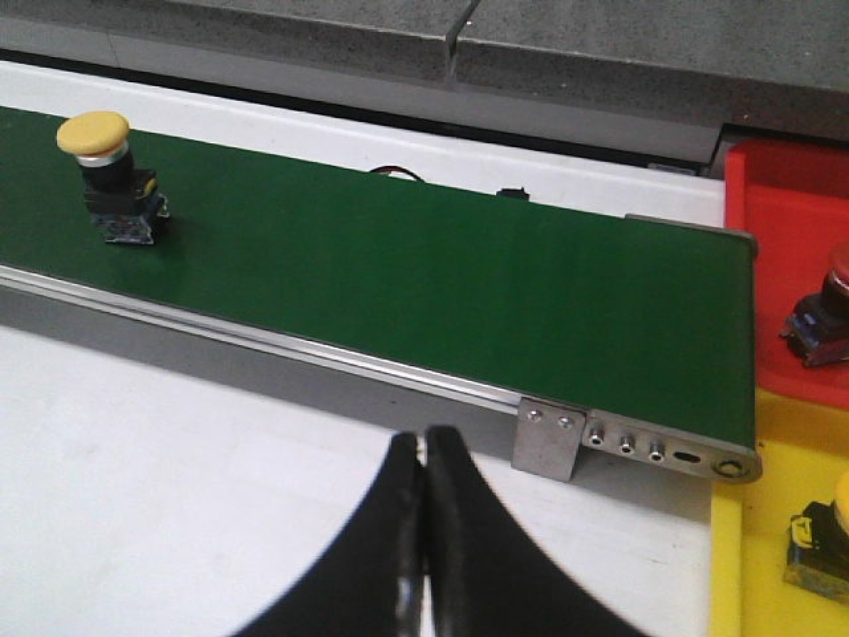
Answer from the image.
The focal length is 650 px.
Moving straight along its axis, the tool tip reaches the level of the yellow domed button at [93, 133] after 28 centimetres.
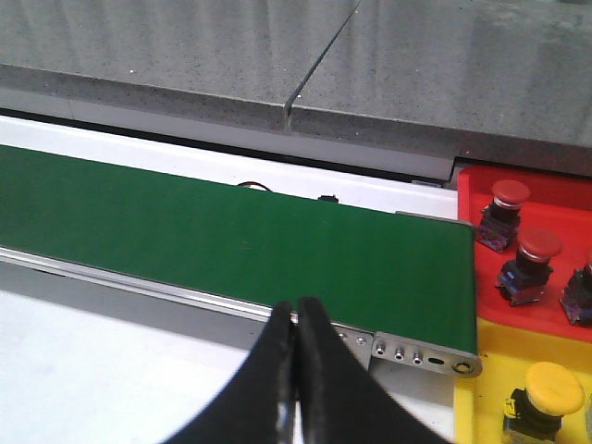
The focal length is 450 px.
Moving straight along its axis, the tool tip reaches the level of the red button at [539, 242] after 29 centimetres.
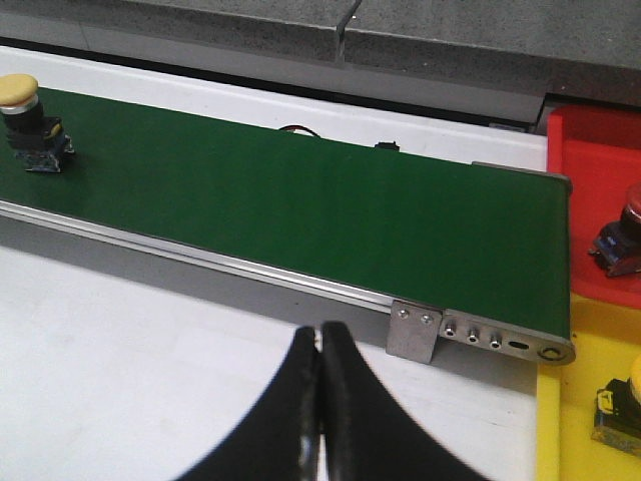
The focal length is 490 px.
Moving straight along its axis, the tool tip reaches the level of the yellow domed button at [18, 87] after 29 centimetres.
